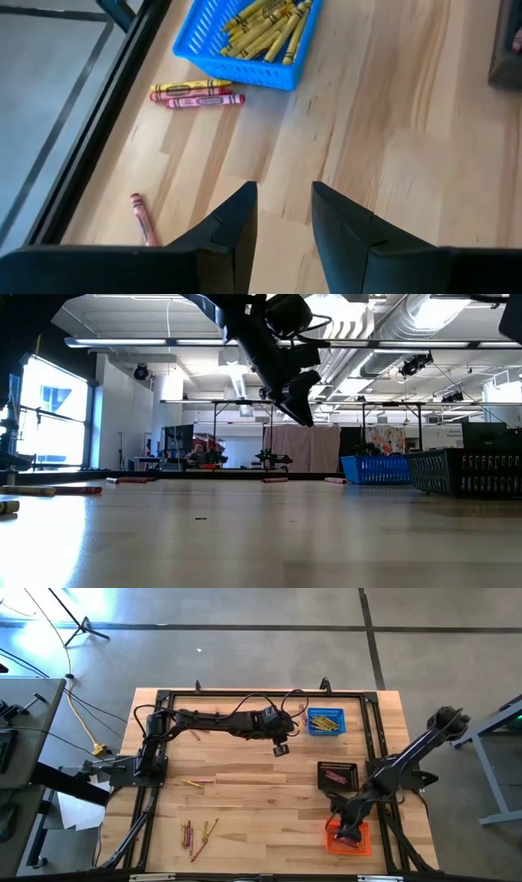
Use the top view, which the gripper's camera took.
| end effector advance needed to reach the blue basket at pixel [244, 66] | 12.2cm |
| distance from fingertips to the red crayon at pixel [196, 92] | 19.3cm |
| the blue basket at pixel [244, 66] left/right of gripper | left |
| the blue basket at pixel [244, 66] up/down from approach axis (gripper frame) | 4.5cm up |
